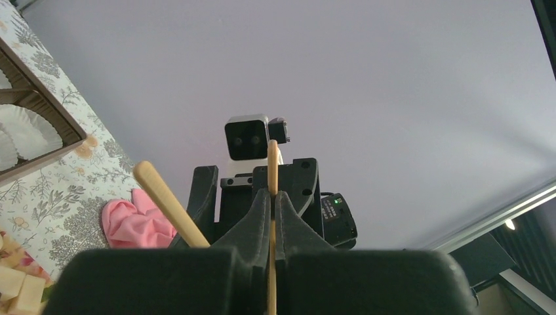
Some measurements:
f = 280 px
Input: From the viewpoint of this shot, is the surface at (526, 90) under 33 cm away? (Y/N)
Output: N
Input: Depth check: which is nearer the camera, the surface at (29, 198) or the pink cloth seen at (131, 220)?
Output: The surface at (29, 198)
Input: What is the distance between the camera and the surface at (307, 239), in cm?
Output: 8.3 cm
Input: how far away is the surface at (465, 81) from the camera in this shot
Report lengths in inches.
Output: 26.7 in
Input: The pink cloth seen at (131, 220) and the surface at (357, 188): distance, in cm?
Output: 52.8 cm
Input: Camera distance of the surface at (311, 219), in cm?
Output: 22.6 cm
